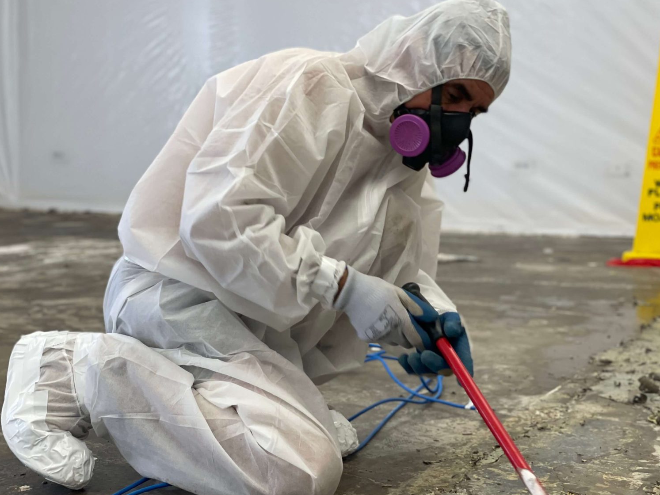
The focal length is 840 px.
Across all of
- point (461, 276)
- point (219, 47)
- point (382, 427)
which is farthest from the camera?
point (219, 47)

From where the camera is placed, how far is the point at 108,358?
1609 mm

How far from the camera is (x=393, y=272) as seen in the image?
73.7 inches

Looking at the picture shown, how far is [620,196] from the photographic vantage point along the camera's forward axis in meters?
6.35

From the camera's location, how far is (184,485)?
1.58 meters

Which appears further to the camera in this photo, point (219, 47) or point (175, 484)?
point (219, 47)

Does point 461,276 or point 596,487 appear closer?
point 596,487

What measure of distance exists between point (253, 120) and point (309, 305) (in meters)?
0.37

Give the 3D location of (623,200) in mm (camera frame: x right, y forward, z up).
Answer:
(2208, 6340, 349)

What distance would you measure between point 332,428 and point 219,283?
0.37 metres

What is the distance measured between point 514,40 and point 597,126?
3.02 feet

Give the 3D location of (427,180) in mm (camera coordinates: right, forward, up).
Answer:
(235, 2035, 160)

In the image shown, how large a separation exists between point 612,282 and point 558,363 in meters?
1.77

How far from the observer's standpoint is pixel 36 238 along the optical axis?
20.5 feet

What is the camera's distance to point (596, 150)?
6415mm

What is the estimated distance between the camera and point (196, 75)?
25.8 feet

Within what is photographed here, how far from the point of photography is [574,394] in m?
2.34

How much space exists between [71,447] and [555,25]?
5.69m

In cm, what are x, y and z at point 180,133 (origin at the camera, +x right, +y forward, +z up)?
(-30, 171, 23)

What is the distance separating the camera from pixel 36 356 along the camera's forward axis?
170cm

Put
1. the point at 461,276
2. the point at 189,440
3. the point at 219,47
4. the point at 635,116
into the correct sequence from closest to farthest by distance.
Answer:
the point at 189,440 → the point at 461,276 → the point at 635,116 → the point at 219,47

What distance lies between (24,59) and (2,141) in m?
0.91

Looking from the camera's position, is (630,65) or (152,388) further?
(630,65)
